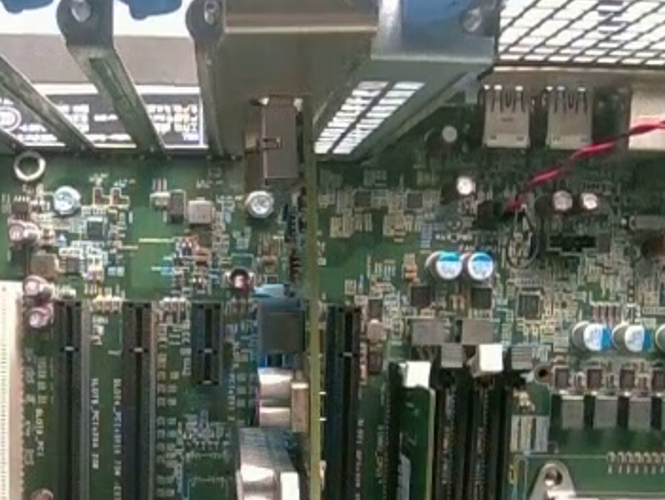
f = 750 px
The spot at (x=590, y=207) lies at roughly 22.8 centimetres from the camera.
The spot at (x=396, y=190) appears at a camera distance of 23.3 centimetres.
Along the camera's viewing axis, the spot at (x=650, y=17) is 16.9 centimetres out.
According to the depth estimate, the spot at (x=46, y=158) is 21.9 centimetres from the camera.
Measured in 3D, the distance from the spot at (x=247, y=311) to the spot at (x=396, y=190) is 5.8 centimetres.
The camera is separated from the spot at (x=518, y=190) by 23.7 centimetres.
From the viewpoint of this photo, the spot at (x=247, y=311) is 22.6 centimetres away.
